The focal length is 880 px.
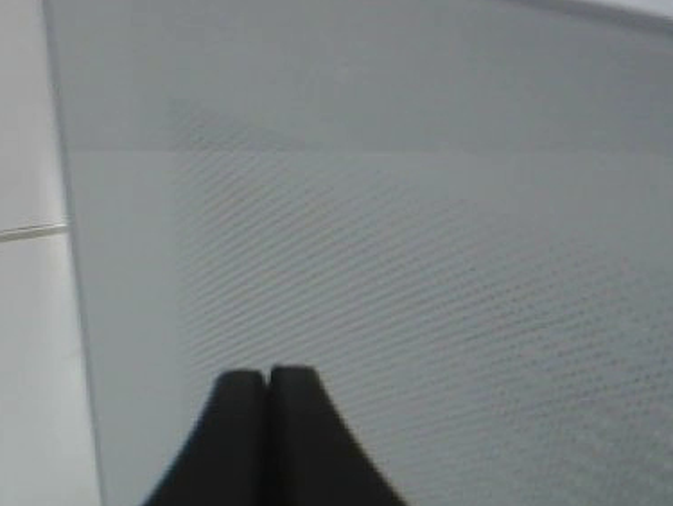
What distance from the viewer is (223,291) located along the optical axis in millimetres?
227

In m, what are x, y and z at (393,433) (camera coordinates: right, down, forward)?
(0.013, 0.042, 0.211)

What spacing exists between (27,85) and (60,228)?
0.20 m

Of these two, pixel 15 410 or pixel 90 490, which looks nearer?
pixel 90 490

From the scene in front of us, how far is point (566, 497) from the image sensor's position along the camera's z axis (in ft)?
0.61

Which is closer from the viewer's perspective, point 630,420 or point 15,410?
point 630,420

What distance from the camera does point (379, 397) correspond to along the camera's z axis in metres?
0.21

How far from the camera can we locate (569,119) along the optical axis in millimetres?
148

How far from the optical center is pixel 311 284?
20.5cm

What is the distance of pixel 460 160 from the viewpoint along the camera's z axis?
0.537ft

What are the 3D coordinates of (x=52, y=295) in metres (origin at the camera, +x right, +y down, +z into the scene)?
(-0.156, 0.023, 0.479)

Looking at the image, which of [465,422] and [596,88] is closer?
[596,88]

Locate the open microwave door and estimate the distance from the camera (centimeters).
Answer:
[456, 275], 17.8 centimeters

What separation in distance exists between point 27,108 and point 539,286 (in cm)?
56.1

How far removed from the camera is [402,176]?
0.17m

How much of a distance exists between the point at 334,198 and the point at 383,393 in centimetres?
5.0

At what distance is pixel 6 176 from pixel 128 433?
338mm

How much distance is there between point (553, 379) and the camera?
176mm
